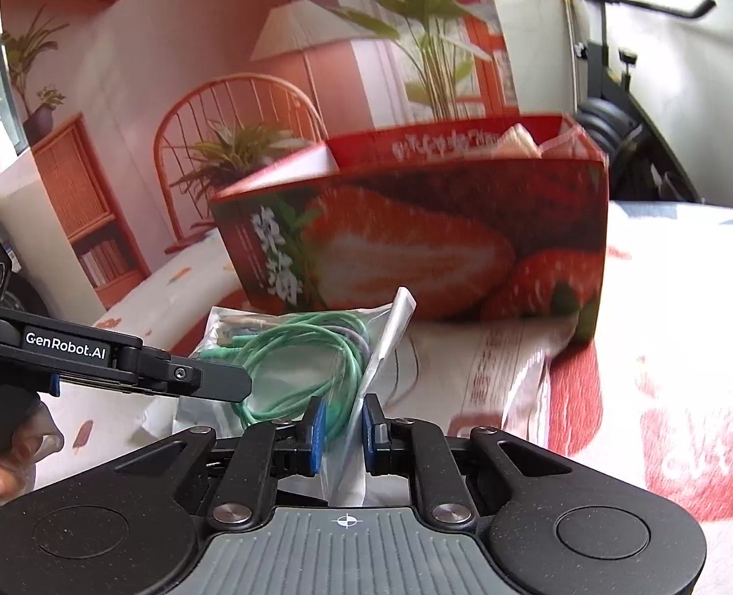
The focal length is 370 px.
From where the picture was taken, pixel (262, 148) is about 78.9 cm away.
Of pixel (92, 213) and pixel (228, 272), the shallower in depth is pixel (228, 272).
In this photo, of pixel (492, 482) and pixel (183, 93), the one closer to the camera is pixel (492, 482).
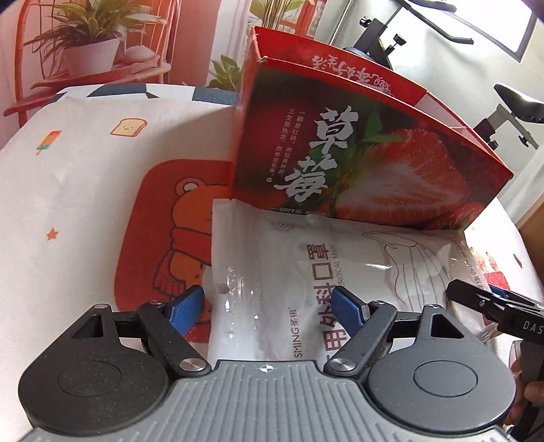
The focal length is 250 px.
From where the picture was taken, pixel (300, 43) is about 28.1 cm away.
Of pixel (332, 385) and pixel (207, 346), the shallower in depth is pixel (332, 385).
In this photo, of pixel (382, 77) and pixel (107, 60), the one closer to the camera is pixel (382, 77).
